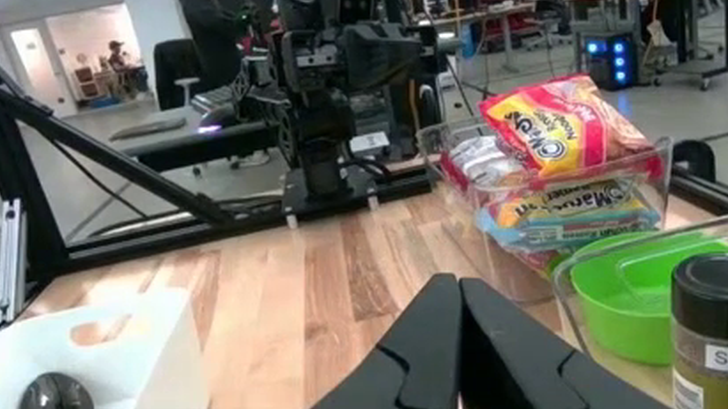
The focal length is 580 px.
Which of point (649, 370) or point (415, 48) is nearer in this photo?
point (649, 370)

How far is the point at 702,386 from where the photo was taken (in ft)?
0.825

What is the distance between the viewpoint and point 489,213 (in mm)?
477

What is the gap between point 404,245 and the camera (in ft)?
2.037

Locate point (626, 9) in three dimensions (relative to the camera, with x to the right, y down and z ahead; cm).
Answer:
(220.5, -163.9, 465.7)

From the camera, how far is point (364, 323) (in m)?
0.488

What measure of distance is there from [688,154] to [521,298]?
1.057 feet

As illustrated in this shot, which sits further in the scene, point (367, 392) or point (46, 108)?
point (46, 108)

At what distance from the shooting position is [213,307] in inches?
22.82

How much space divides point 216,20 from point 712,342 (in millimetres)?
3565

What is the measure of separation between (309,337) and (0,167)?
472 millimetres

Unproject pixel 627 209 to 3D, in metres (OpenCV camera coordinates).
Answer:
(0.209, 0.004, 0.441)

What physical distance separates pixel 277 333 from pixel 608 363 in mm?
271

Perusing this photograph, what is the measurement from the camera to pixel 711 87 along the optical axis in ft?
13.709

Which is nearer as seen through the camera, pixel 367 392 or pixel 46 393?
pixel 367 392

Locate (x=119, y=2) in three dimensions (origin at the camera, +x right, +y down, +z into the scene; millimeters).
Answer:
(-1974, -1638, 4786)

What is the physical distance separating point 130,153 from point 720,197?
1092 mm

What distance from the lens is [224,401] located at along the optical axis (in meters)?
0.427

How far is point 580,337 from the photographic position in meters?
0.397

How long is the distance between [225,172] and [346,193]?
22.91 inches

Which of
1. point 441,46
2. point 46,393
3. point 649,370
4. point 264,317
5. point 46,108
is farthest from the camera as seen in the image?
point 46,108

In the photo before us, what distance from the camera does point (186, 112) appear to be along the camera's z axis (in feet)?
5.000

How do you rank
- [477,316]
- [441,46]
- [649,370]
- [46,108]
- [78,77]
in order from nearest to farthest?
[477,316], [649,370], [441,46], [46,108], [78,77]
